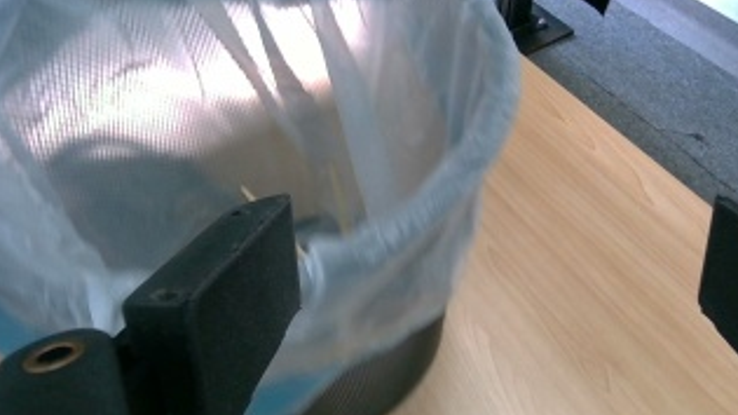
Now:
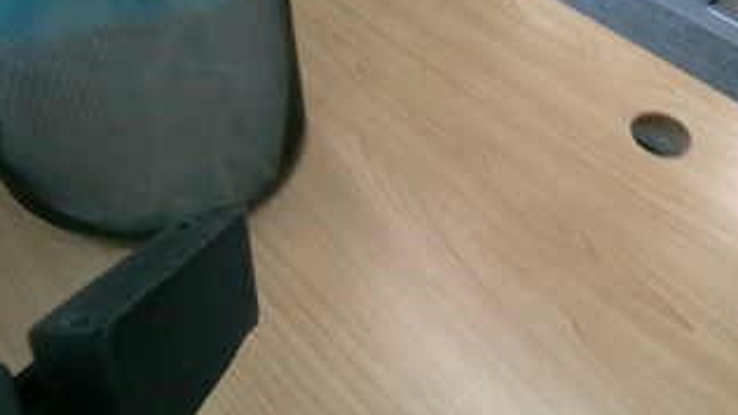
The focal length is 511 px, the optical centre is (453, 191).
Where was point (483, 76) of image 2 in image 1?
[608, 274]
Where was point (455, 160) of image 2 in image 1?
[577, 374]
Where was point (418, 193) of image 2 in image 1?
[541, 409]
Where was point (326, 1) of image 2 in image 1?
hidden
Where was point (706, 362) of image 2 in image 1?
out of view
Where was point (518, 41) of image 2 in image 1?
[643, 233]
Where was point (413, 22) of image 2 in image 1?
[542, 201]
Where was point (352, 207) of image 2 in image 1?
out of view
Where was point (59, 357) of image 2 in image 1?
on the gripper
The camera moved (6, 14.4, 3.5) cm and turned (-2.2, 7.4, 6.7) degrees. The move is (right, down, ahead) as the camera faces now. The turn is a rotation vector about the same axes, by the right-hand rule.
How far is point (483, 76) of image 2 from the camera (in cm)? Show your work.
Match in image 1: (608, 274)
Lens distortion: small
Without the rotation = (608, 274) rotated by (2.2, -7.4, -6.7) degrees = (545, 238)
Disparity in y = 238 − 76 = 162 px
Pixels from centre = 238 − 191 = 47 px
Depth = (focal length × move down − pixels from centre × move ahead) / disparity = (511 × 14.4 − 47 × 3.5) / 162 = (7358.4 − 164.5) / 162 = 7193.9 / 162 = 44.4 cm
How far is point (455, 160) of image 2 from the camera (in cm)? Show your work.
Match in image 1: (577, 374)
Lens distortion: small
Without the rotation = (577, 374) rotated by (2.2, -7.4, -6.7) degrees = (526, 337)
Disparity in y = 337 − 160 = 177 px
Pixels from centre = 337 − 191 = 146 px
Depth = (focal length × move down − pixels from centre × move ahead) / disparity = (511 × 14.4 − 146 × 3.5) / 177 = (7358.4 − 511) / 177 = 6847.4 / 177 = 38.7 cm
